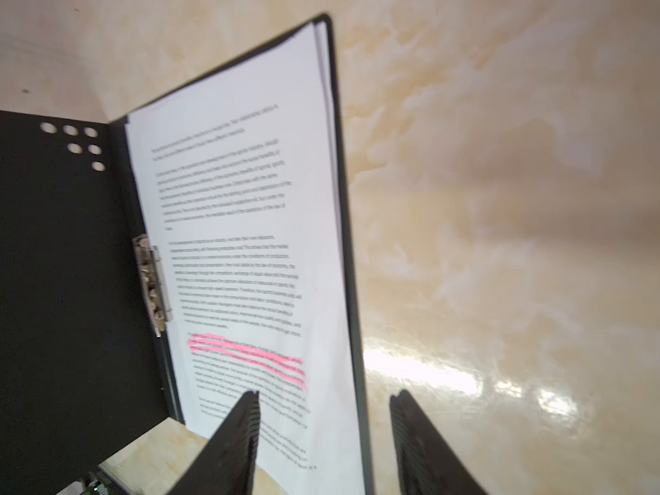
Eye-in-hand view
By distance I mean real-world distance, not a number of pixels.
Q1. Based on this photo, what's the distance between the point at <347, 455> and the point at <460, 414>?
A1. about 0.093 m

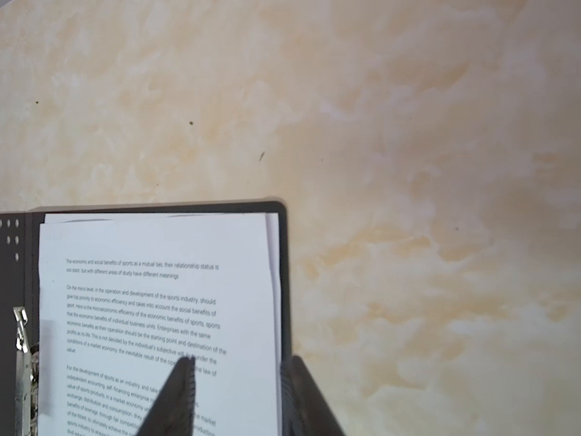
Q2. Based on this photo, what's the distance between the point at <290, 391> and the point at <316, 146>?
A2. about 0.114 m

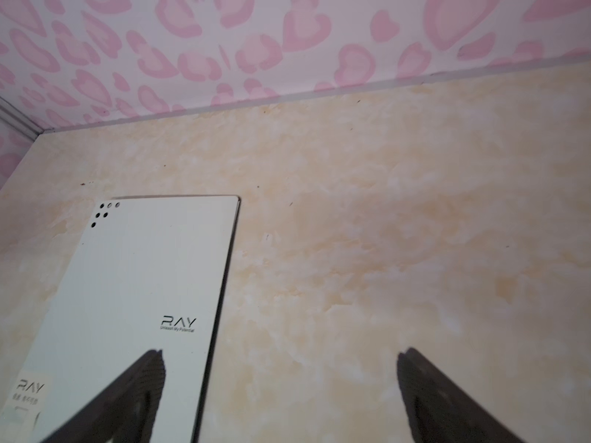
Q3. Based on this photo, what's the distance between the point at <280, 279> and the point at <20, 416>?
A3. about 0.335 m

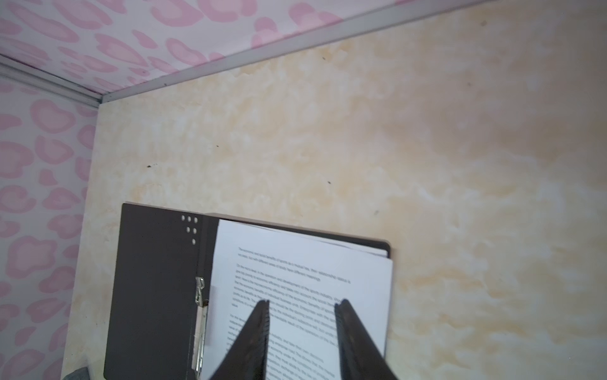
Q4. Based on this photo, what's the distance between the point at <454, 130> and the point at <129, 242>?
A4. about 0.518 m

